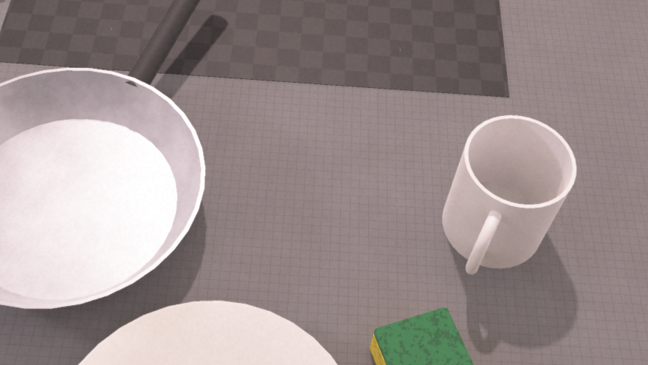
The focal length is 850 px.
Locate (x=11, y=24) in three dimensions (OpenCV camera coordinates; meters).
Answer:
(-0.316, -0.159, 0.859)

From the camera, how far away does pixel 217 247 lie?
735 mm

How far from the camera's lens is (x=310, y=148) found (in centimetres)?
79.9

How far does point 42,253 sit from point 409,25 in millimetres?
433

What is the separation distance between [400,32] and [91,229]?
0.374 metres

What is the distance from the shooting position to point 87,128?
0.791 metres

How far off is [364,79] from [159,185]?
0.232 metres

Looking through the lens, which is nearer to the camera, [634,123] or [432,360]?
[432,360]

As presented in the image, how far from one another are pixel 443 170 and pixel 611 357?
221 millimetres

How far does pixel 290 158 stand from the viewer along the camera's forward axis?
79.1cm

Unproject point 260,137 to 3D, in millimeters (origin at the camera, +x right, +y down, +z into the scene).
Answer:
(-60, -42, 802)

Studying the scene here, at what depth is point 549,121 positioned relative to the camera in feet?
2.738

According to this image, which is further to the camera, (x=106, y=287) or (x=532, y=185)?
(x=532, y=185)

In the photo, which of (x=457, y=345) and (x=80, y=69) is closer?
(x=457, y=345)

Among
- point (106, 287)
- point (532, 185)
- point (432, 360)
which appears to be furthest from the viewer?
point (532, 185)

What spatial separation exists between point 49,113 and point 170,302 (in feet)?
0.734

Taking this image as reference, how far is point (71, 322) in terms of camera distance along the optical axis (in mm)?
689

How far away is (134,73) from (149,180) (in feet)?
0.328

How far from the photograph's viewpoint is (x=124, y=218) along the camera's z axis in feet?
2.429

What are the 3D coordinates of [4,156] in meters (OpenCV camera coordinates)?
(-0.288, -0.024, 0.768)

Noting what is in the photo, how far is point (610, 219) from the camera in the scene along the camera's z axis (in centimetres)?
77.6

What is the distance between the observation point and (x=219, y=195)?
76.4cm

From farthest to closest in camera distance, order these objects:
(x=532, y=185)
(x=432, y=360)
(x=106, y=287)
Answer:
1. (x=532, y=185)
2. (x=106, y=287)
3. (x=432, y=360)
